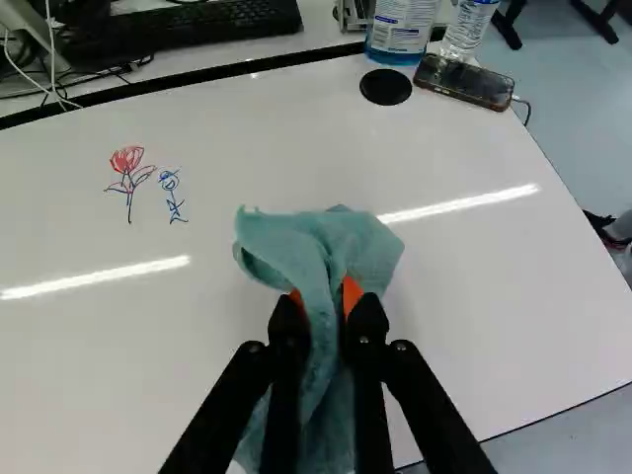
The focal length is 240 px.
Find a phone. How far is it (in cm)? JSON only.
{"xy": [457, 79], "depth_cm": 39.8}
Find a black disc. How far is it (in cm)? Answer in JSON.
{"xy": [382, 86], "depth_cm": 40.8}
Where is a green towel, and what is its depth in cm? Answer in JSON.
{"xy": [303, 251], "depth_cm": 13.4}
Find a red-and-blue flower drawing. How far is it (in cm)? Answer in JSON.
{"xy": [125, 158], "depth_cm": 36.3}
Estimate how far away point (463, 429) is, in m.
0.086
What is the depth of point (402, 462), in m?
0.227
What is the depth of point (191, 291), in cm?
29.0
